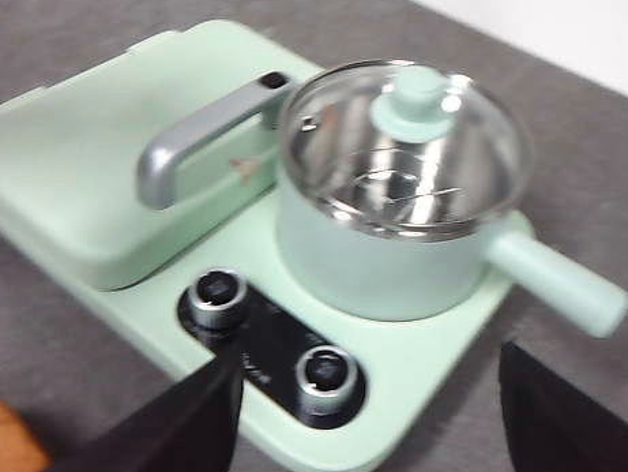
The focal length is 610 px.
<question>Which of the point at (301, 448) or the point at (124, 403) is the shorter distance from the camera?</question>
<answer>the point at (301, 448)</answer>
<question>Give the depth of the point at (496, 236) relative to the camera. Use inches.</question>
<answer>14 inches</answer>
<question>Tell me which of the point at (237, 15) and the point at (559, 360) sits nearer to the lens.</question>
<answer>the point at (559, 360)</answer>
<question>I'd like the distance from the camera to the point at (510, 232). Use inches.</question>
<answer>14 inches</answer>
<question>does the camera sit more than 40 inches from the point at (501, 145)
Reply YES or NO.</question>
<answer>NO</answer>
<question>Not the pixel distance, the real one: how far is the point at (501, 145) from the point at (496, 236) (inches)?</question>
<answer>3 inches</answer>
